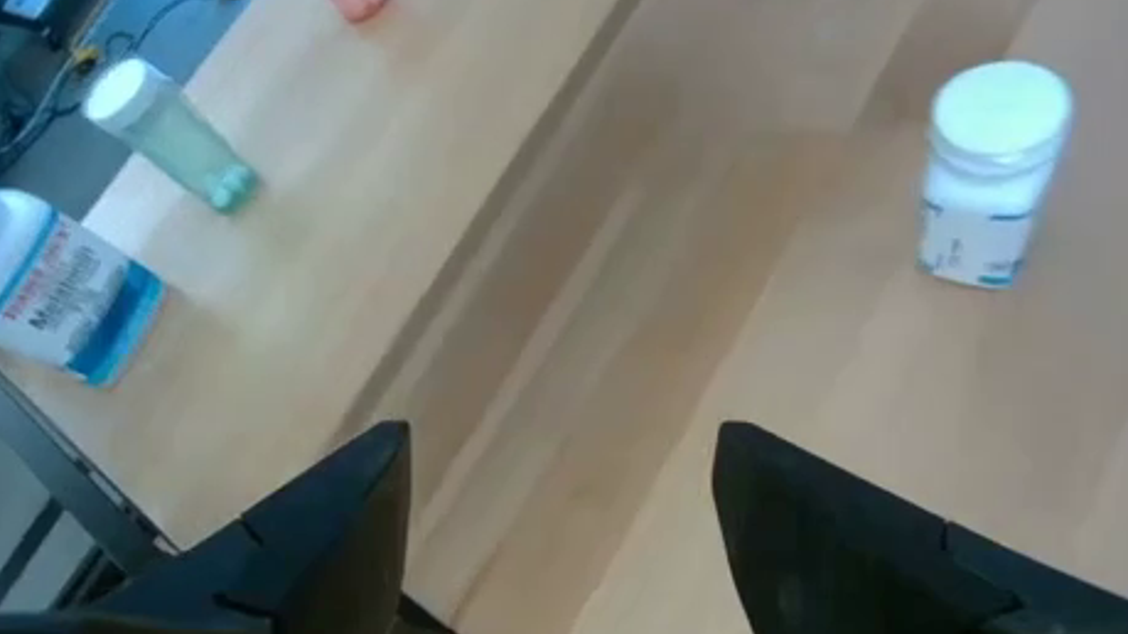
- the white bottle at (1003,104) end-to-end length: 86mm
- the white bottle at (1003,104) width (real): 38mm
